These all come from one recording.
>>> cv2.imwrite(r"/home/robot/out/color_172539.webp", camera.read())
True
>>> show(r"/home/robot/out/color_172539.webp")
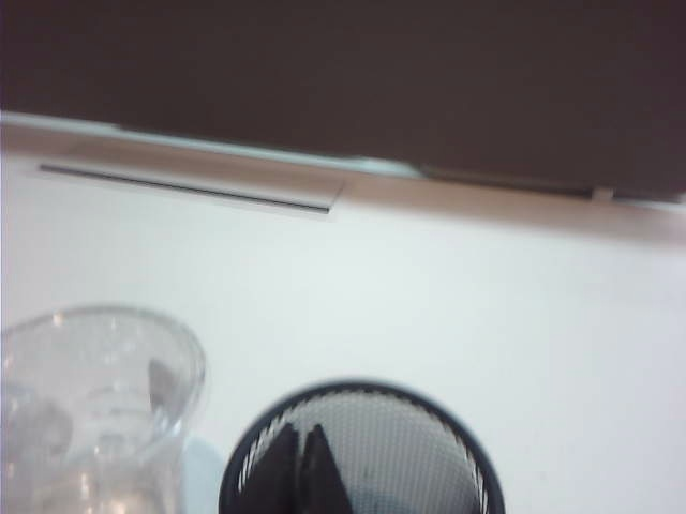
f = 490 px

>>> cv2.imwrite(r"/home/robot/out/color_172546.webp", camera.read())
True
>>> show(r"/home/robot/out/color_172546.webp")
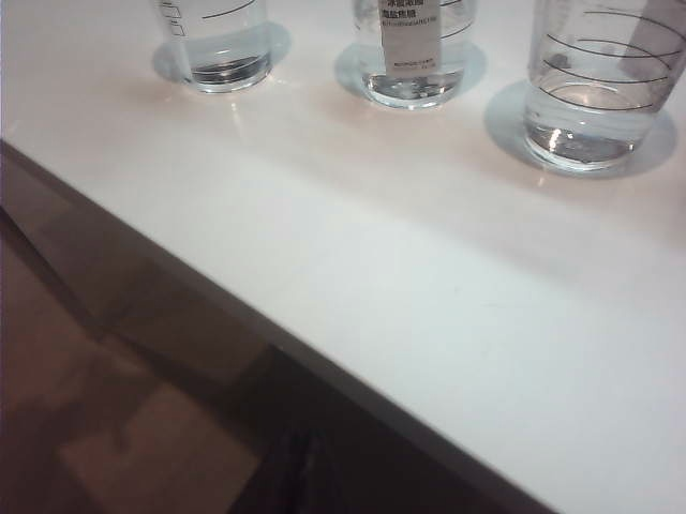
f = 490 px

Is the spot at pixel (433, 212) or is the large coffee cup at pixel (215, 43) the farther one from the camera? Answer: the large coffee cup at pixel (215, 43)
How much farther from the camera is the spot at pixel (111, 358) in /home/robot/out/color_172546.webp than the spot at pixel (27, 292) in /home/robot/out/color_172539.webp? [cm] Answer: 71.1 cm
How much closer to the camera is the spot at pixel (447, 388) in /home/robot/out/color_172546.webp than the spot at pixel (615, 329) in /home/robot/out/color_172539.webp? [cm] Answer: 21.6 cm
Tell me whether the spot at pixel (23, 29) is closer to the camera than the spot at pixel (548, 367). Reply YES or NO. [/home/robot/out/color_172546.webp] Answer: NO
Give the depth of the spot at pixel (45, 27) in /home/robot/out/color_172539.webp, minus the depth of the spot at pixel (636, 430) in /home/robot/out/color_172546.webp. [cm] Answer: 47.6 cm
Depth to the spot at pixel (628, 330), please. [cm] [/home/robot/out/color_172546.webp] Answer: roughly 18.9 cm
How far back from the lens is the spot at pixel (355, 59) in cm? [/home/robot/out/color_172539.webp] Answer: roughly 57.9 cm
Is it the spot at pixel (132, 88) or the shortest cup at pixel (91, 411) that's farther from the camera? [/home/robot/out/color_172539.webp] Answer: the spot at pixel (132, 88)
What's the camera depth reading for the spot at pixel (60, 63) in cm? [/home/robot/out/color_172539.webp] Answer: roughly 66.4 cm
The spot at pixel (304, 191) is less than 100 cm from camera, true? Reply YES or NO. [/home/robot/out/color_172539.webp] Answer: YES
